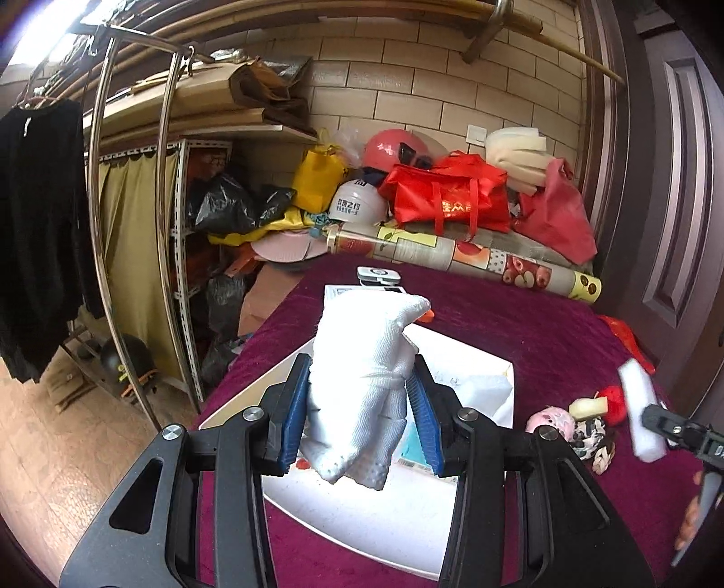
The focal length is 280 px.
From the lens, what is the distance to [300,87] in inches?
37.36

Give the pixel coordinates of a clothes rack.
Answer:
(94,203)

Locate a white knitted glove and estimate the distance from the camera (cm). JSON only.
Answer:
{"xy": [362, 385], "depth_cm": 9.0}

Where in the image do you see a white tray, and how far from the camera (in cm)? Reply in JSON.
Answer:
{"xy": [362, 529], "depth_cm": 16.6}

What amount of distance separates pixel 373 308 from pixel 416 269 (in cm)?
63.6

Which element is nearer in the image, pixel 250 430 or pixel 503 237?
pixel 250 430

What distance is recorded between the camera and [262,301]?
96.0cm

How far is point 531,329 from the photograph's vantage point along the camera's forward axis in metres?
0.513

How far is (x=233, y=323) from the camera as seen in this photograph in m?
1.006

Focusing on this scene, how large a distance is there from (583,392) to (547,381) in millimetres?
84

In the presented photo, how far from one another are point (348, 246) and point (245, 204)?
0.416 metres

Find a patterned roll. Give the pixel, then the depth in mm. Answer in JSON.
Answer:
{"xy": [462, 256], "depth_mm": 720}

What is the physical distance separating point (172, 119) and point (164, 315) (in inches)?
28.63

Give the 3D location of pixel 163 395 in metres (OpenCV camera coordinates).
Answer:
(-0.878, 0.448, 0.973)

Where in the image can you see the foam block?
[637, 410]

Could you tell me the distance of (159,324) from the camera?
3.034 ft

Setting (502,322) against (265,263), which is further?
(265,263)

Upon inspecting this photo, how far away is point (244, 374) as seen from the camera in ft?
1.035

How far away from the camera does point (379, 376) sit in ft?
0.301

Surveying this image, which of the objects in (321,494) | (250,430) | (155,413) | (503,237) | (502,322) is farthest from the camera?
(155,413)

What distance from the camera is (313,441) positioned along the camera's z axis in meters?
0.088

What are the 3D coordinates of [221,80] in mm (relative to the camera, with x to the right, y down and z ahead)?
(-328, -519, 456)
